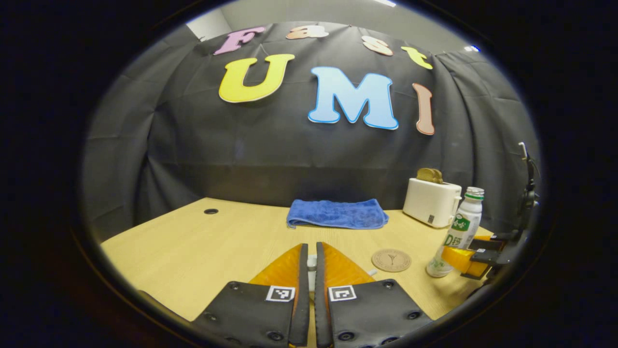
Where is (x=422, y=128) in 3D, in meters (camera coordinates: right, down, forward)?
(0.563, -0.269, 0.570)

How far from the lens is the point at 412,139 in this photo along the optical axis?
0.58 metres

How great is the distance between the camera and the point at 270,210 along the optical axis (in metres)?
0.60

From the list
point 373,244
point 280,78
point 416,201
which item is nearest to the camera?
point 373,244

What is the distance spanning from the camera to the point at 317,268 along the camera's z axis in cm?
8.3

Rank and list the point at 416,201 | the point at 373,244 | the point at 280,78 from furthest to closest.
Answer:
the point at 280,78 → the point at 416,201 → the point at 373,244

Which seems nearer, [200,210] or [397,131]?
[200,210]

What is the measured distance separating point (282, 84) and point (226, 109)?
0.29 m

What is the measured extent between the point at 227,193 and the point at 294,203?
32.2cm

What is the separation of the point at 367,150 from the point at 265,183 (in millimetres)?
454

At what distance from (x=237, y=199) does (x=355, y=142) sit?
58.7cm

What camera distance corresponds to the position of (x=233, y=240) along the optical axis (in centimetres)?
33.5

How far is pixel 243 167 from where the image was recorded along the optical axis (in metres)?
0.60

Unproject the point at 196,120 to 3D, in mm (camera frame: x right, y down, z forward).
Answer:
(-541, -306, 541)

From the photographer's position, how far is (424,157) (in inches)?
23.28

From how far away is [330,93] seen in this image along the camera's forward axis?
577mm

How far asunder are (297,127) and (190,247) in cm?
59.5

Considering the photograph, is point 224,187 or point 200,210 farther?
point 224,187

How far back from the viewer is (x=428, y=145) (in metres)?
0.58

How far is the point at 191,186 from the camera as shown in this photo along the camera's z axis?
62.0 centimetres

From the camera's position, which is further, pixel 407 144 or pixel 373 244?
pixel 407 144

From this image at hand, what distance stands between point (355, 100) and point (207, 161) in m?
0.73

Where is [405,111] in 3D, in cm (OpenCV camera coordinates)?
(46.6, -35.2, 57.0)
